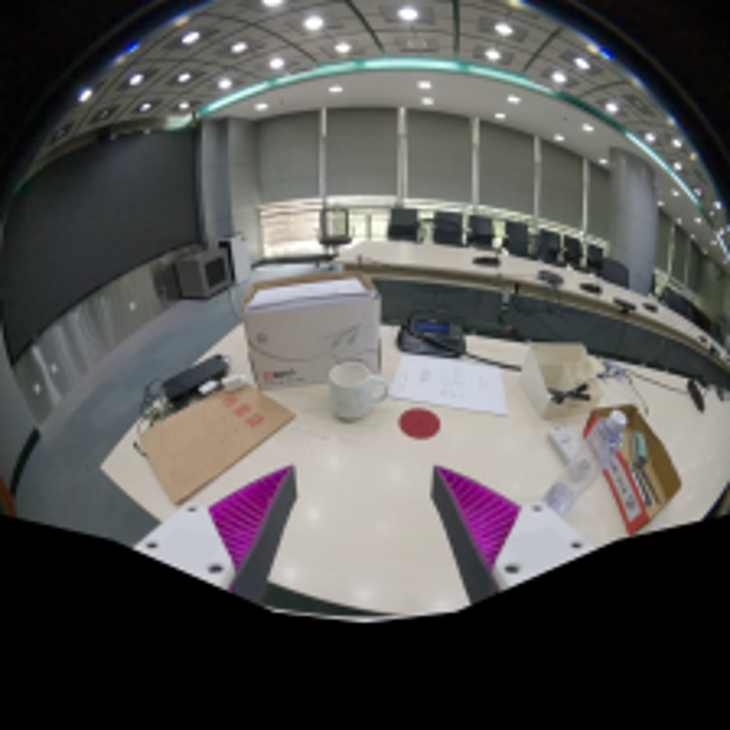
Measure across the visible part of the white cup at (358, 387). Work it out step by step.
True span ≈ 11.3 cm
Edges: (358, 363), (358, 415)
Span in pixels = 415 - 363 = 52 px
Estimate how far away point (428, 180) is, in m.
4.20
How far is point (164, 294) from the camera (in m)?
3.22
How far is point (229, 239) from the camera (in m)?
3.52
